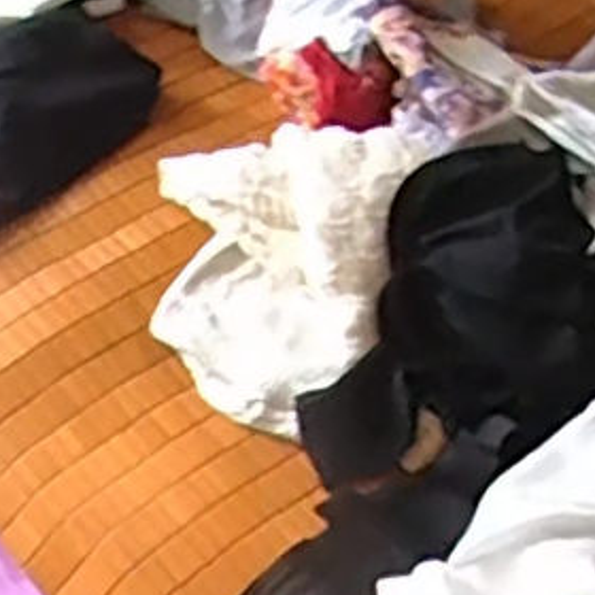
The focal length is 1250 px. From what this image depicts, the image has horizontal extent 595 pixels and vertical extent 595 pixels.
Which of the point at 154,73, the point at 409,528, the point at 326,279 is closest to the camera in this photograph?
the point at 409,528

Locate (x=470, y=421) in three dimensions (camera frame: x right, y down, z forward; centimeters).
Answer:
(15.4, 11.0, 114.2)

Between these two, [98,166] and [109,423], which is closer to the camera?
[109,423]

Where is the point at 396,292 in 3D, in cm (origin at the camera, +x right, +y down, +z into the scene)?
(9.3, -0.5, 119.5)

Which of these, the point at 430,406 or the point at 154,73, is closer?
the point at 430,406

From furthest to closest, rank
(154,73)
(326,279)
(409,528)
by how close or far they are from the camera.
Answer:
(154,73)
(326,279)
(409,528)

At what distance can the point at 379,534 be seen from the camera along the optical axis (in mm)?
1065

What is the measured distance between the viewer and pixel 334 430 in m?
1.14

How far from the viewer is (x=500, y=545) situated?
1.10 meters

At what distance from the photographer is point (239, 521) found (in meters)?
1.10

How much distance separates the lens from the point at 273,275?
125.0 centimetres

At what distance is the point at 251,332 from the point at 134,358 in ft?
0.38

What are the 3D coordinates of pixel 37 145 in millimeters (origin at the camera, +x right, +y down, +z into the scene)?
(-271, -158, 1287)

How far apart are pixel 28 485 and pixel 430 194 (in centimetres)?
47.0

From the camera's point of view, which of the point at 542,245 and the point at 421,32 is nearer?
the point at 542,245

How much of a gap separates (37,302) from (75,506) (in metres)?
0.22

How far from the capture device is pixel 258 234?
126.2 cm

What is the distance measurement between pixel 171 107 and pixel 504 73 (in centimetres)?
37.2

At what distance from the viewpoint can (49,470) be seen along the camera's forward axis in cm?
112.0

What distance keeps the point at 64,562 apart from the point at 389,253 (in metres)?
0.42

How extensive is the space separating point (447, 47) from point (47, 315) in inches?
20.16

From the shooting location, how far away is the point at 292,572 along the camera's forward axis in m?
1.04

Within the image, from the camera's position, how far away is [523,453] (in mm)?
1126
